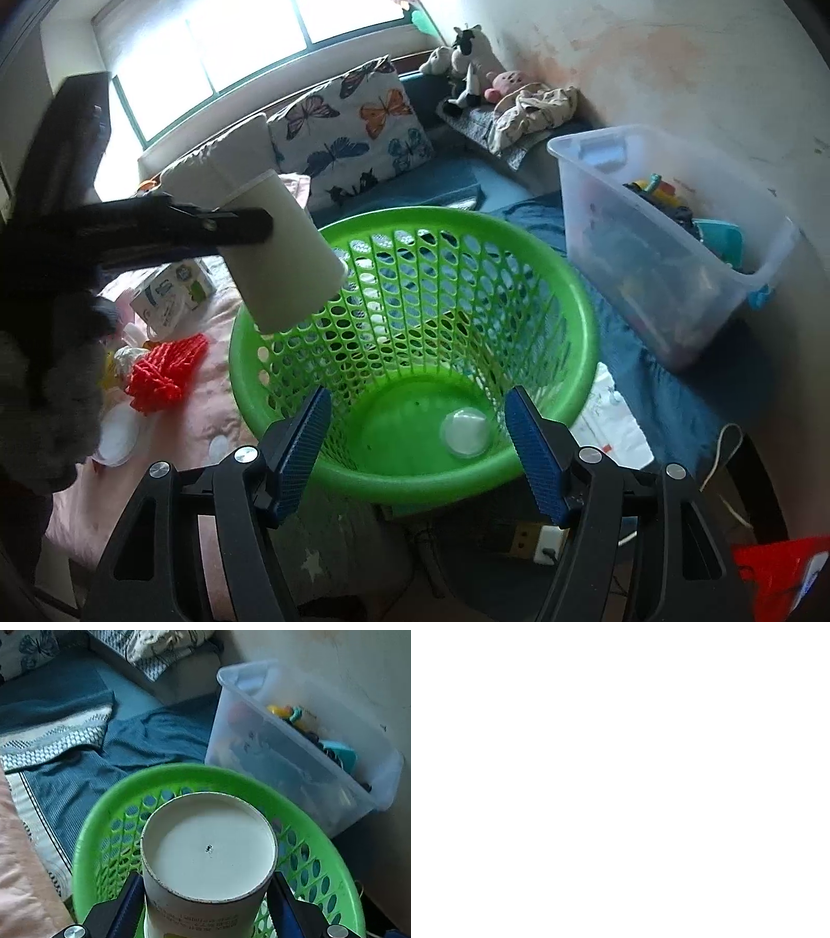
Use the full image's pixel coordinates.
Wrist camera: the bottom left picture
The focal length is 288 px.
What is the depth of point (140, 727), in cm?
75.4
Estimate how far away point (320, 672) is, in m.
0.687
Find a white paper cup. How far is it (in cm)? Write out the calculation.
Location: (208, 862)
Edge pixels: (144, 888), (270, 883)
Span in the image = sqrt((270 - 144)^2 + (888 - 883)^2) = 126 px
Physical span: about 4.6 cm
Distance from the camera = focal length * physical span / span in the image = 288 * 4.6 / 126 = 10.5 cm
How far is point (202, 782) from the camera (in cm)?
30.0
